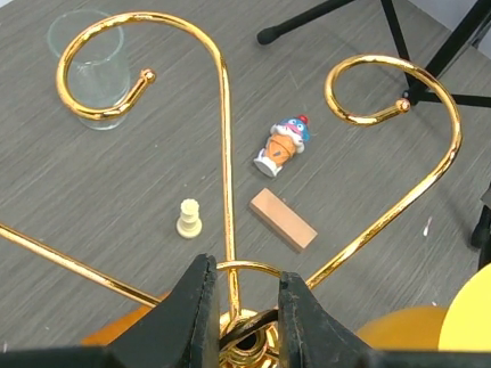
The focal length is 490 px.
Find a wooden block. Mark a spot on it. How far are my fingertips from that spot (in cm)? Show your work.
Where the fingertips would meet: pixel (253, 278), depth ≈ 14.9 cm
Wooden block: pixel (269, 207), depth ≈ 52.1 cm
Forward = object depth - fingertip depth = 52.1 - 14.9 = 37.2 cm
Right of the fingertips ≈ 0.9 cm
Down from the fingertips ≈ -2.9 cm
Distance = √(forward² + right² + down²) = √(37.2² + 0.9² + (-2.9)²) = 37.3 cm
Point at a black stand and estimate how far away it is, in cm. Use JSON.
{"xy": [476, 22], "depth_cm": 52.0}
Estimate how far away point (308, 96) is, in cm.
60.5
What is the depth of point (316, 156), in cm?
57.2
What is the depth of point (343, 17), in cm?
66.9
